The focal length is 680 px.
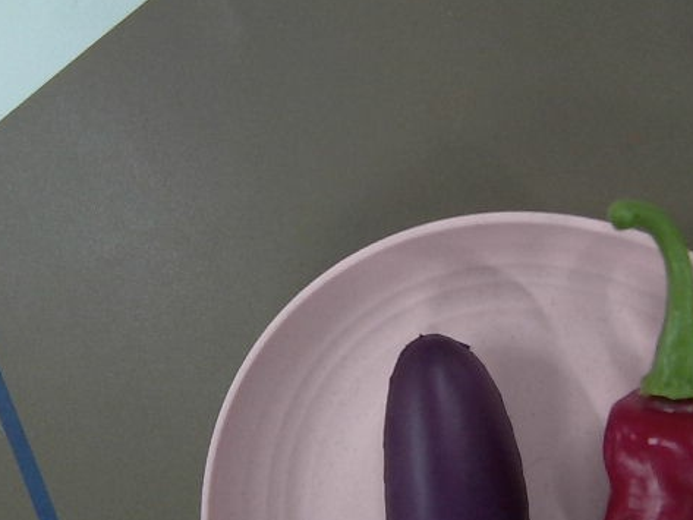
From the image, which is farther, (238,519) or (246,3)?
(246,3)

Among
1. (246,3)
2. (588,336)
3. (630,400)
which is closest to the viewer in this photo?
(630,400)

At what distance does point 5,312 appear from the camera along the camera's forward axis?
11.96 inches

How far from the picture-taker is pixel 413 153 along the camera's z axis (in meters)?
0.230

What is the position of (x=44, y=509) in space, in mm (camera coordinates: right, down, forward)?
(-130, 107, 294)

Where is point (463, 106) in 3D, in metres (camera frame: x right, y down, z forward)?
(0.038, -0.050, 0.223)

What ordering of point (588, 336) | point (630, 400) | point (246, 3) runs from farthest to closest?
point (246, 3)
point (588, 336)
point (630, 400)

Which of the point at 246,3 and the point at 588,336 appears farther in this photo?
the point at 246,3

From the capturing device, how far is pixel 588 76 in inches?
8.18

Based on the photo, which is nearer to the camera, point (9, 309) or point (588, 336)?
point (588, 336)

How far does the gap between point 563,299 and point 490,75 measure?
2.99 inches

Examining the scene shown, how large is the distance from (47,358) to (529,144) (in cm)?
21.6

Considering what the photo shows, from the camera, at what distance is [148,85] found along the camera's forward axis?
0.272 m

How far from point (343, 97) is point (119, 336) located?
13.2 centimetres

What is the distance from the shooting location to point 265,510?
0.233 m

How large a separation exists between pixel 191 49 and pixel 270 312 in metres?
0.104

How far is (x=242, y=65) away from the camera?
0.839 feet

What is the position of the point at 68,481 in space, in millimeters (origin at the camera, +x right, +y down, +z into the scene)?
(-118, 94, 290)

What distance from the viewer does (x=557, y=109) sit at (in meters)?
0.211

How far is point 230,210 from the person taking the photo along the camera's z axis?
0.258m

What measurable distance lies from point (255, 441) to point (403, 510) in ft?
0.224

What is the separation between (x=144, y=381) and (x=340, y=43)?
0.150 m

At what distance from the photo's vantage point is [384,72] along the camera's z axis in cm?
23.4
